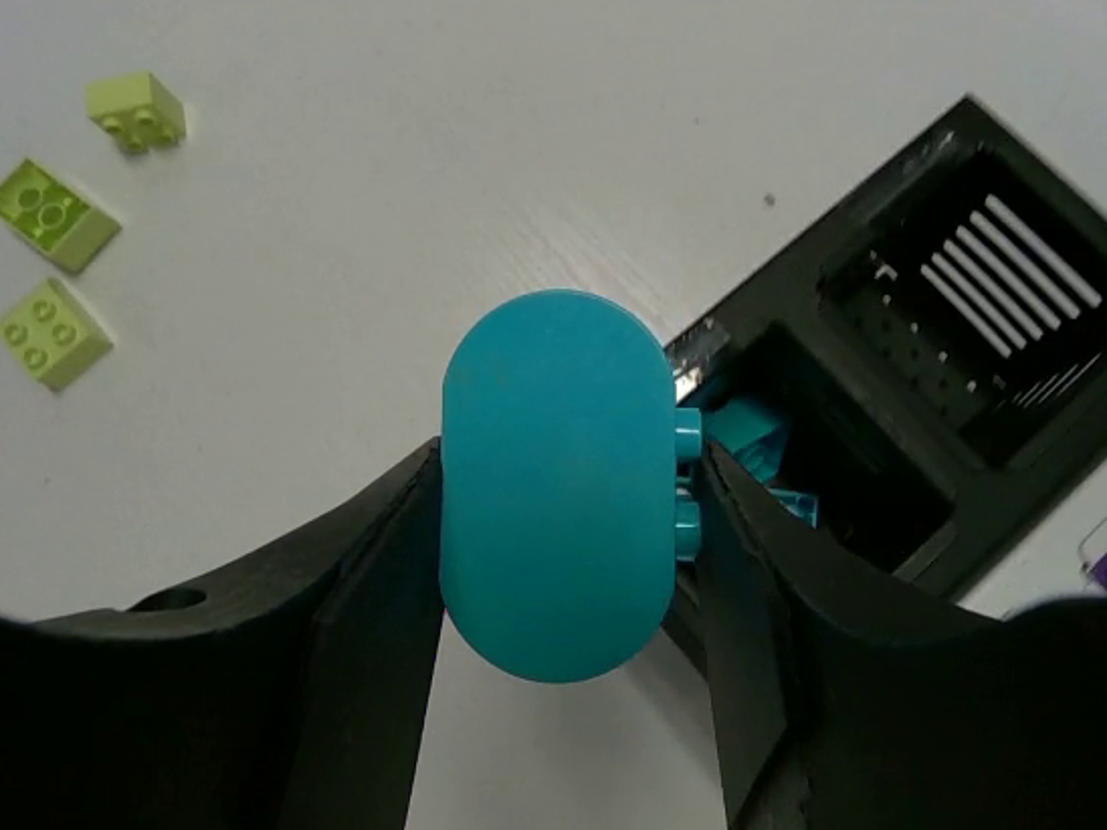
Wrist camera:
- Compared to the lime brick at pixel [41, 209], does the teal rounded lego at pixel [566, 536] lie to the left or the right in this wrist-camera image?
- Right
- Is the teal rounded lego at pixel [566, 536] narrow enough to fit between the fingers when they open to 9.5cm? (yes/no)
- Yes
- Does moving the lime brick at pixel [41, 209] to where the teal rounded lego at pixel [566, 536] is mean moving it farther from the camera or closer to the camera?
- Closer
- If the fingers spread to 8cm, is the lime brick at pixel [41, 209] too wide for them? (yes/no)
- No
